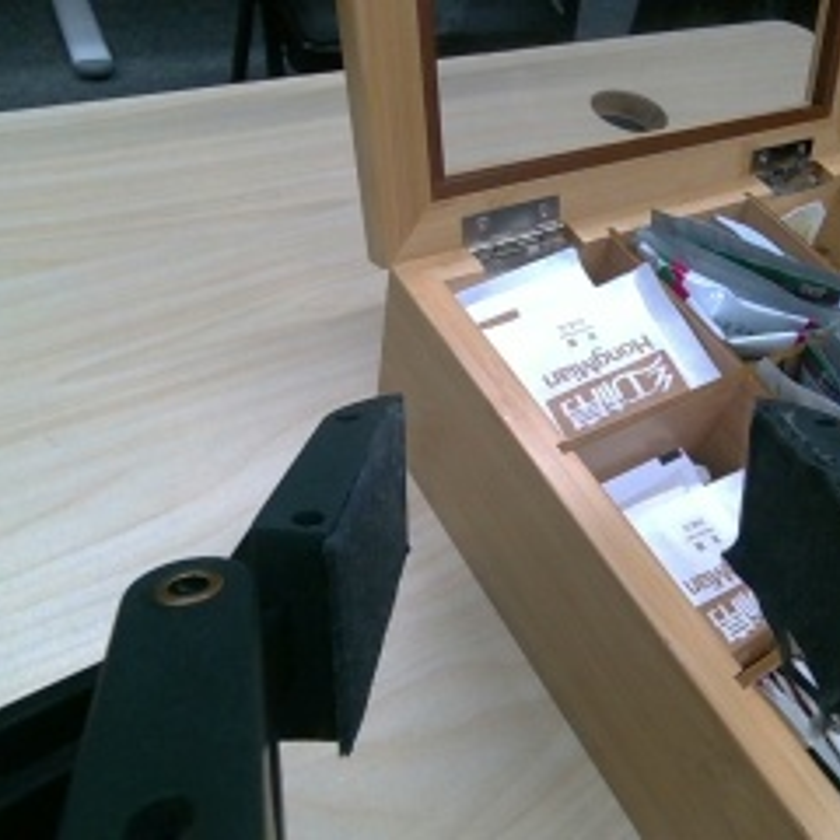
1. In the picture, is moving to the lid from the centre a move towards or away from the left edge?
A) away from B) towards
A)
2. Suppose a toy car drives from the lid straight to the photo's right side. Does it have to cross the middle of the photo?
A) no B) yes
A)
